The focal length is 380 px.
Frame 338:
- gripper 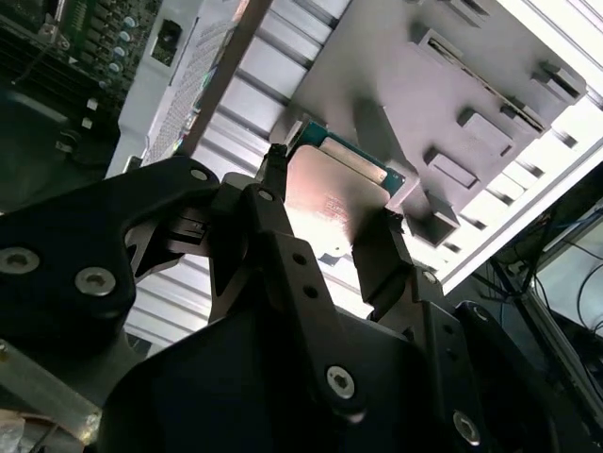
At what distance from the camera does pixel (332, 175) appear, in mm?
It's roughly 138 millimeters from the lens.

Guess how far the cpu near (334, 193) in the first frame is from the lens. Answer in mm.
141 millimeters, roughly.

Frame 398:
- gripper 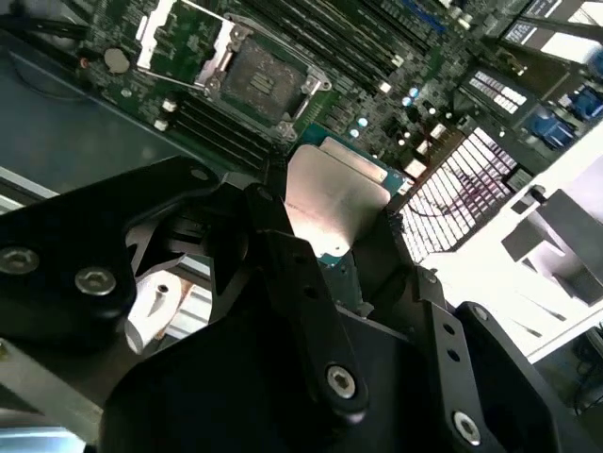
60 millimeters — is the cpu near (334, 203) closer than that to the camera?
no

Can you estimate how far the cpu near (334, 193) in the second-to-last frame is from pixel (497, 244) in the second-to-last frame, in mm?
My estimate is 372 millimeters.

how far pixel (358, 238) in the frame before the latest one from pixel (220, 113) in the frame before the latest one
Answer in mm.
About 264 millimeters.

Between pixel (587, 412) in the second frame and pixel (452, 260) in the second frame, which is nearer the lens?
I'd say pixel (452, 260) in the second frame.

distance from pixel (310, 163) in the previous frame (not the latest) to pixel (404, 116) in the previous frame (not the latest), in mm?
About 250 millimeters.

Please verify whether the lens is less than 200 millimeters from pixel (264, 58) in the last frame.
no

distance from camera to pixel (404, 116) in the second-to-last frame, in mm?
353 millimeters.

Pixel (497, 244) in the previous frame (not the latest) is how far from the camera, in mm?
It's roughly 440 millimeters from the lens.

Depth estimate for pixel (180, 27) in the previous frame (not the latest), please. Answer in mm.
About 171 millimeters.

